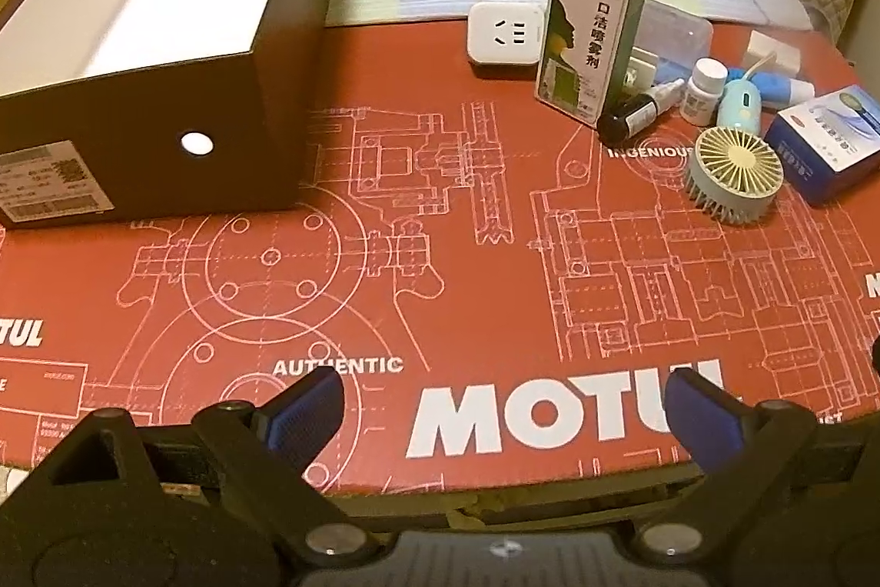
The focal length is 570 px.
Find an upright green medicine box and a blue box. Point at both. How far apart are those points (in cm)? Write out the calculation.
Upright green medicine box: at (588, 35), depth: about 35.1 cm
Blue box: at (835, 145), depth: about 35.6 cm
Difference in the image plane: about 19.2 cm
Depth difference = 35.6 - 35.1 = 0.5 cm
Distance = sqrt(difference in the image plane^2 + depth difference^2) = sqrt(19.2^2 + 0.5^2) = 19.2 cm
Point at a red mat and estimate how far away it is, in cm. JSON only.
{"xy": [442, 284], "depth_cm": 31.4}
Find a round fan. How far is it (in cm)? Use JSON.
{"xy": [735, 174], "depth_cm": 34.0}
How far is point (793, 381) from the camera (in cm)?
29.0
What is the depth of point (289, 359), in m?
0.277
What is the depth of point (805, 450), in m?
0.078
